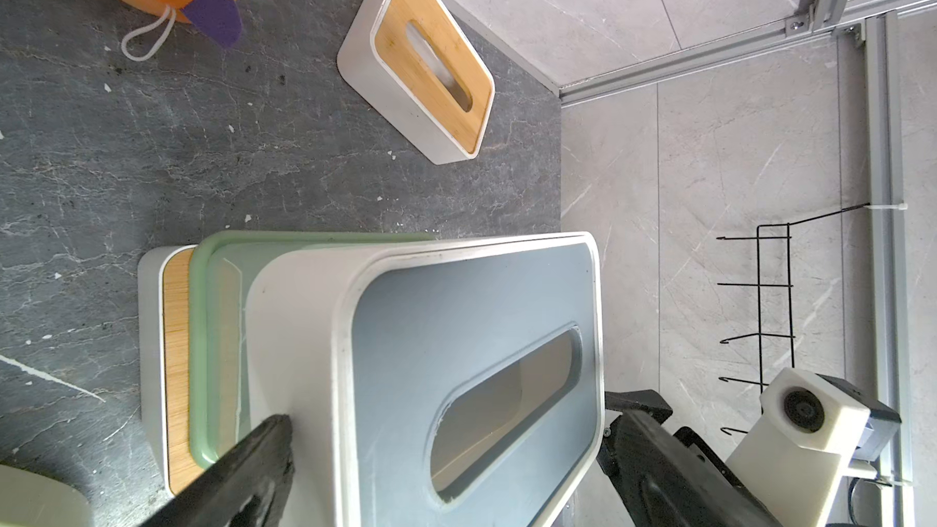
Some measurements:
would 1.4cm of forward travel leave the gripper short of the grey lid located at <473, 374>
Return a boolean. true
